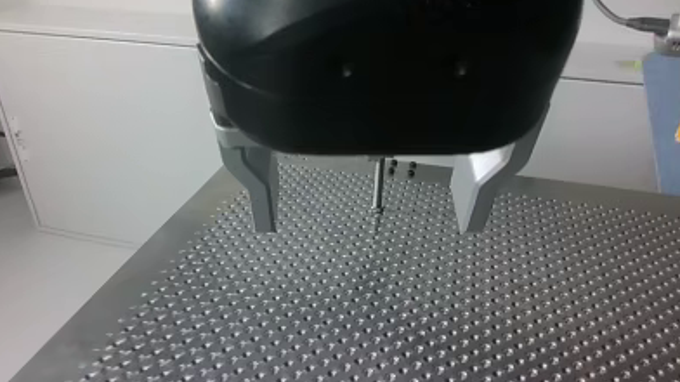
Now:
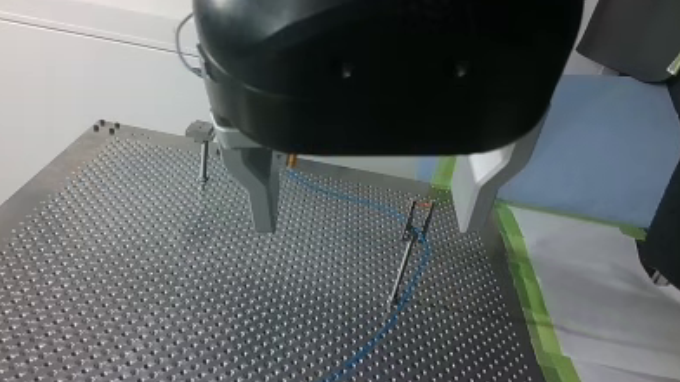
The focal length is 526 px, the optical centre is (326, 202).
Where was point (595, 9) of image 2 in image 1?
out of view
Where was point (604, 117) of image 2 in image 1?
out of view
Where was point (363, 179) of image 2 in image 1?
[603, 200]
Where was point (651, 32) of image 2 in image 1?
out of view
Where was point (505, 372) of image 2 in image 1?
out of view
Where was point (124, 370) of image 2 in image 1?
out of view
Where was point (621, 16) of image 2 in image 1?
out of view
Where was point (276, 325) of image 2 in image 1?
out of view
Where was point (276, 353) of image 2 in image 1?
out of view
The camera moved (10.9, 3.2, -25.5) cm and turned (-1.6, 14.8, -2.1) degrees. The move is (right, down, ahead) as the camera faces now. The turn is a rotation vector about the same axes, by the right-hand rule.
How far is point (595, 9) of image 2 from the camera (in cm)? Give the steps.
Match in image 1: out of view, so can't triangulate
Depth by eye: about 150.0 cm
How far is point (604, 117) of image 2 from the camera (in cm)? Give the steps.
Match in image 1: out of view, so can't triangulate
Depth by eye: about 134.9 cm
